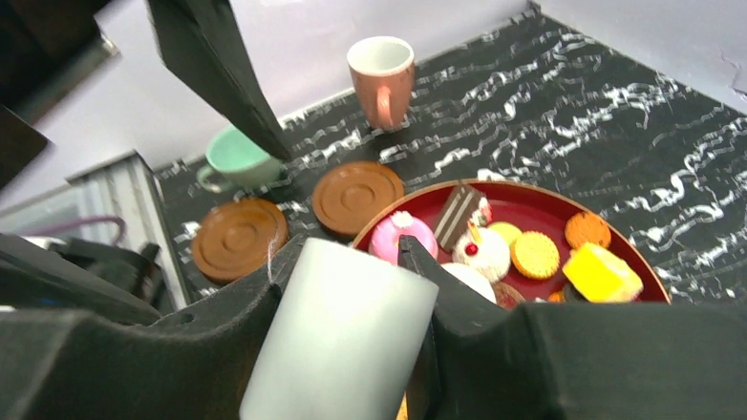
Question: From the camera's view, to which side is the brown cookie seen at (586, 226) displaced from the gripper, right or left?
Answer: Right

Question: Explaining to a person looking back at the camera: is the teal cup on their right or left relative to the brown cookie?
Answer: Right

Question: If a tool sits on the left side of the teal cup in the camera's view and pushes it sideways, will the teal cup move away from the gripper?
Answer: No

